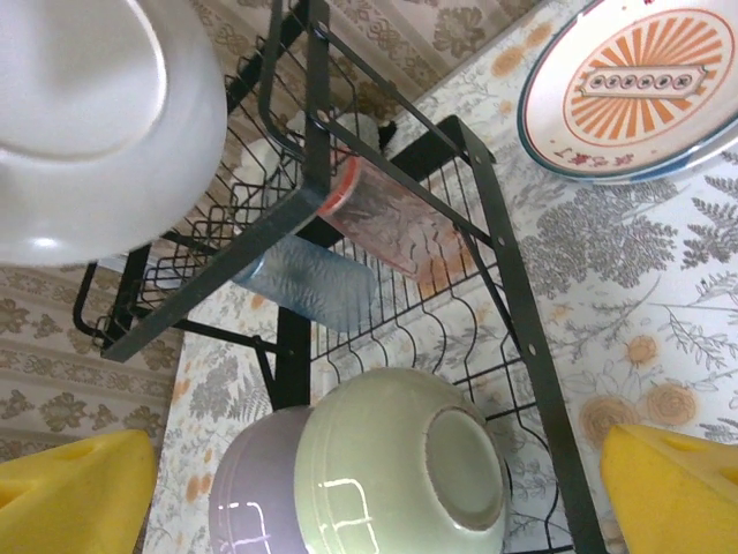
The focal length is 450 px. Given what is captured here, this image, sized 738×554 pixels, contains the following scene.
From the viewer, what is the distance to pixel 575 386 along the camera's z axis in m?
0.333

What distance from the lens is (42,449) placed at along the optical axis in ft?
2.441

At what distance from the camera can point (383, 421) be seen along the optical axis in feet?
0.850

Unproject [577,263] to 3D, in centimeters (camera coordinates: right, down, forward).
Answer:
(16.8, -1.1, 36.7)

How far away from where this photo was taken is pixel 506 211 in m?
0.407

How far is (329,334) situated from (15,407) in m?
0.587

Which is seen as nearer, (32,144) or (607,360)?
(32,144)

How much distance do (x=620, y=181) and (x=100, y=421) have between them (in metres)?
0.904

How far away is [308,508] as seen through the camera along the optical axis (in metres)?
0.254

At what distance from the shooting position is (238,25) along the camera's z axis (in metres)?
0.556

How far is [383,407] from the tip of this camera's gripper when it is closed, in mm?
178

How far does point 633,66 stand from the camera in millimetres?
375

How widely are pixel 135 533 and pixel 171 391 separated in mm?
941

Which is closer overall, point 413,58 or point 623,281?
point 623,281

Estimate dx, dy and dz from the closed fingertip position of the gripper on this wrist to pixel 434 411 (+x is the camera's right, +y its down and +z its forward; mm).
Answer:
(36, 46, 178)

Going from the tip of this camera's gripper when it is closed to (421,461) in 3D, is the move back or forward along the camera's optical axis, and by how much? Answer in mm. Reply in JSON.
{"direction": "forward", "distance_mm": 153}

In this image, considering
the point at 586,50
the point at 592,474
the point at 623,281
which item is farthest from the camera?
the point at 586,50

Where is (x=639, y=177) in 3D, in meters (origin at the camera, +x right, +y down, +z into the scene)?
(0.199, -0.074, 0.333)

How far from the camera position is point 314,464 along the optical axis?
0.859 feet

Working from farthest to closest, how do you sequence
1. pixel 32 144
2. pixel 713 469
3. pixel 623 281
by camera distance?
pixel 623 281, pixel 32 144, pixel 713 469

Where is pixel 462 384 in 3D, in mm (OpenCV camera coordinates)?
(81, 97, 404)

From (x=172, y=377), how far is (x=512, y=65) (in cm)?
85.7

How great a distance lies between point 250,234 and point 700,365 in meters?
0.288

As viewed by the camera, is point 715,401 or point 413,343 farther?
point 413,343

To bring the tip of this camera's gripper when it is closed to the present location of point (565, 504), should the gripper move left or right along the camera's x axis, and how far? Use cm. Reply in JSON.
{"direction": "right", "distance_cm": 10.8}

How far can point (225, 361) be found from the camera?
29.40 inches

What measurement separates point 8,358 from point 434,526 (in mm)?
836
